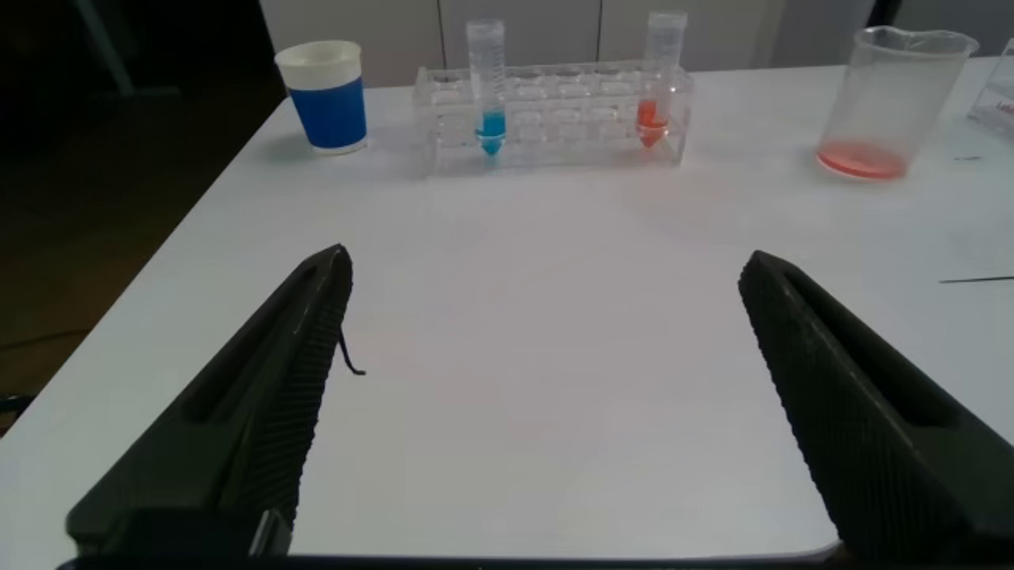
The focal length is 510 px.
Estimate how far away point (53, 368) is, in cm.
133.8
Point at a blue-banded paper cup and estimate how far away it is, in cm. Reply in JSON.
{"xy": [319, 64], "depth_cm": 44.1}
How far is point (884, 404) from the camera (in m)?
0.076
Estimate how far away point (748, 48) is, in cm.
108.1
